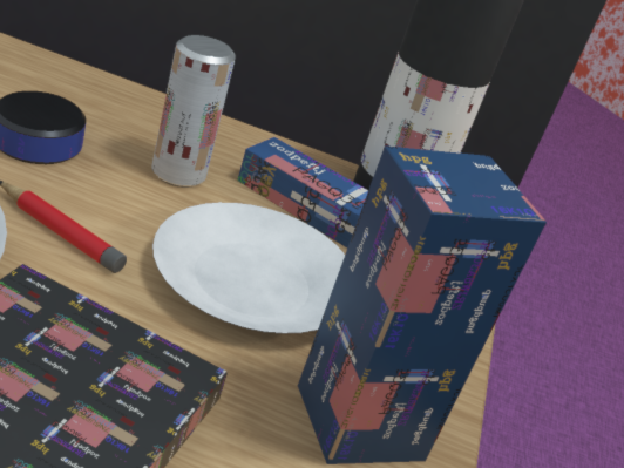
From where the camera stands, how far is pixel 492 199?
49.8 centimetres

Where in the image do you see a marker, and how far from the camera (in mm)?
[67,228], 680 mm

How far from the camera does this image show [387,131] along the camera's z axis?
81.5cm

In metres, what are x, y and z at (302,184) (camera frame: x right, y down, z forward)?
(-0.009, -0.046, 0.801)

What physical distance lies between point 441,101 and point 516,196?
286mm

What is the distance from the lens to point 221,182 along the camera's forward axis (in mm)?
833

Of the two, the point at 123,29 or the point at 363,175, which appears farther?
the point at 123,29

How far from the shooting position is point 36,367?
1.754 feet

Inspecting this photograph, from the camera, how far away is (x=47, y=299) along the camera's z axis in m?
0.589

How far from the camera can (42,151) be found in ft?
2.495

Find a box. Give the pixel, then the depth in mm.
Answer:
(304, 188), 801 mm

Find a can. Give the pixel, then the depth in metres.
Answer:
[192, 110], 0.757 metres

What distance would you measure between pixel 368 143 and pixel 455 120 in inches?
3.64

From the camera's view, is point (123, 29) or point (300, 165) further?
point (123, 29)

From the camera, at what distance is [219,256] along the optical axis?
0.725 metres

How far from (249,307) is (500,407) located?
4.600 ft

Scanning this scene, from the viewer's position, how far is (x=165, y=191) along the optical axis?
0.792 m

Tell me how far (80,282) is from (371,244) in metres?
0.248

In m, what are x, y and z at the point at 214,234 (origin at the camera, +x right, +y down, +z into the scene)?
(-0.084, 0.000, 0.741)
